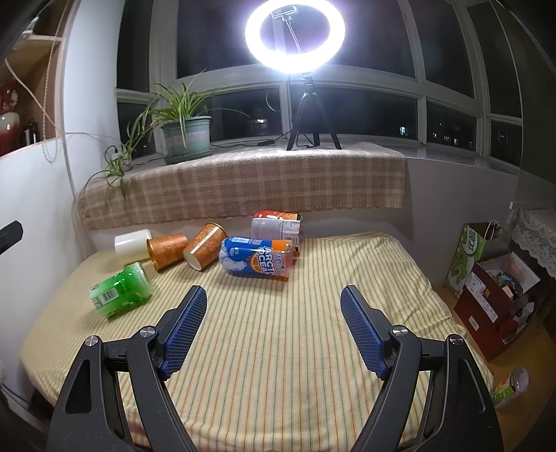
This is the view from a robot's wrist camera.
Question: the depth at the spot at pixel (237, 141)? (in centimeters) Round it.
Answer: Depth: 115 cm.

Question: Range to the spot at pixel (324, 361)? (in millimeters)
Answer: Its depth is about 221 mm.

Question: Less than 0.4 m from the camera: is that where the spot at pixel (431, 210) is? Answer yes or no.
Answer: No.

